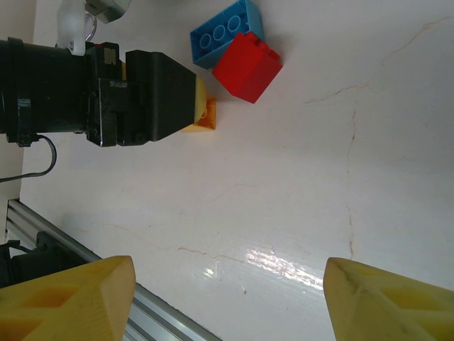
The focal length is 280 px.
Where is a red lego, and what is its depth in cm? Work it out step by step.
Pixel: (248, 67)
Edge pixels: (229, 91), (265, 43)
Span in pixels = sqrt((265 - 229)**2 + (91 - 43)**2) = 60 px
Physical span ~ 4.3 cm
Depth = focal length * physical span / span in pixels = 280 * 4.3 / 60 = 20.1 cm
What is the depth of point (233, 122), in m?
0.252
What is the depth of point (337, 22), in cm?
19.8
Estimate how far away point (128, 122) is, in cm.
18.2
